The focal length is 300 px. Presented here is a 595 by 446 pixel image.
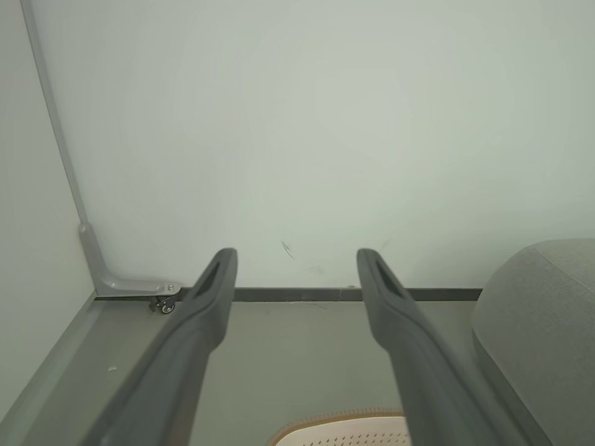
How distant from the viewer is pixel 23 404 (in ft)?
1.734

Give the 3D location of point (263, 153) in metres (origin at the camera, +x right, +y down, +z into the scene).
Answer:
(-0.080, -0.162, 0.714)

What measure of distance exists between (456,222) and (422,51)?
0.437m

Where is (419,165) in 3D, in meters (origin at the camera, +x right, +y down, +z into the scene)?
(0.299, -0.141, 0.741)

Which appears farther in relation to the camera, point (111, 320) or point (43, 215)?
point (111, 320)

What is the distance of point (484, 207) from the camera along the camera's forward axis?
0.798 meters

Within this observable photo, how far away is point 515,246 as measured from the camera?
860mm

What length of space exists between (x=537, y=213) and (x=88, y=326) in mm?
1237

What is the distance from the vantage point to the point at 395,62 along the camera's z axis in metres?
0.640

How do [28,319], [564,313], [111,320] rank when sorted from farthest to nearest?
[111,320]
[28,319]
[564,313]

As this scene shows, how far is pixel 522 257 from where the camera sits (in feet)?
1.882

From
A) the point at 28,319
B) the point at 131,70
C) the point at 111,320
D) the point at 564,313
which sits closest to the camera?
the point at 564,313

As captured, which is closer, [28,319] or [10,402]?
[10,402]

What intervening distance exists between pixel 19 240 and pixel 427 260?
944mm

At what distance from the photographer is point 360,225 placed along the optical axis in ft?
2.648

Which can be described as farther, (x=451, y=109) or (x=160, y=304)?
(x=160, y=304)

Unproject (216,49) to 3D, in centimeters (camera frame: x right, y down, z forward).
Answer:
(-16.3, -35.2, 62.2)

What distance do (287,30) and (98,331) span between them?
32.46 inches

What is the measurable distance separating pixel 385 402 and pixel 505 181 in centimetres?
62.2

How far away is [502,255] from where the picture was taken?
2.863ft

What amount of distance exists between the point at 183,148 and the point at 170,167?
5.8 cm

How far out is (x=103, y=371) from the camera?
64.4cm

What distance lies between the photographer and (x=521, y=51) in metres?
0.631
